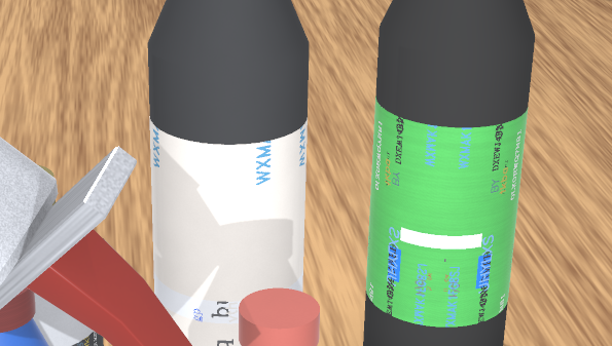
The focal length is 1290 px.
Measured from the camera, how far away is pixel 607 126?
1028 millimetres

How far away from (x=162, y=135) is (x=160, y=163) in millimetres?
15

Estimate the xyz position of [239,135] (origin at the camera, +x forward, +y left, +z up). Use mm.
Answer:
(588, 30, 17)

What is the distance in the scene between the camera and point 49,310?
51.8 centimetres

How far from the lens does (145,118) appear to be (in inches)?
40.14

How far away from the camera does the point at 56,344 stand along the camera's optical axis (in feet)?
1.718

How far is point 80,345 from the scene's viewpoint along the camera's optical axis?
0.533 m

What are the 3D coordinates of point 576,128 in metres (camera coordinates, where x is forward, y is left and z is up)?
(1.022, -0.214, 0.035)

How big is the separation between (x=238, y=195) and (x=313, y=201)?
0.949 feet

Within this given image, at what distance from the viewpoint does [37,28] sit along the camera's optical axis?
122.3cm

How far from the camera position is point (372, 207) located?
2.184 feet

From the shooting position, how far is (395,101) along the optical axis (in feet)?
2.051

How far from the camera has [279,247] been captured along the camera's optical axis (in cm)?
62.2

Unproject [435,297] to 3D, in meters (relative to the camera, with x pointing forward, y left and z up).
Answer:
(0.653, -0.066, -0.063)
